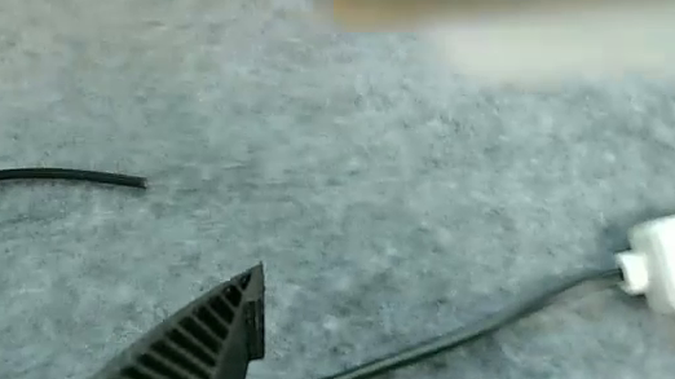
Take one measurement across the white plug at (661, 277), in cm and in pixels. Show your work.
Real size ≈ 2.8 cm
Endpoints: (661, 219), (661, 311)
Size in the image = 311 - 219 = 92 px
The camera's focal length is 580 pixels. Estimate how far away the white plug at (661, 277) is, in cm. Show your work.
Distance from the camera = focal length × real size / size in the image = 580 × 2.8 / 92 = 17.7 cm
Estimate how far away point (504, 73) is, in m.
0.222
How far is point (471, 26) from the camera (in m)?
0.233
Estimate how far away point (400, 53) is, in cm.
23.4
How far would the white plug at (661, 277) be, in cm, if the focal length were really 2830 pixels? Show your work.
Distance from the camera = focal length × real size / size in the image = 2830 × 2.8 / 92 = 86.1 cm
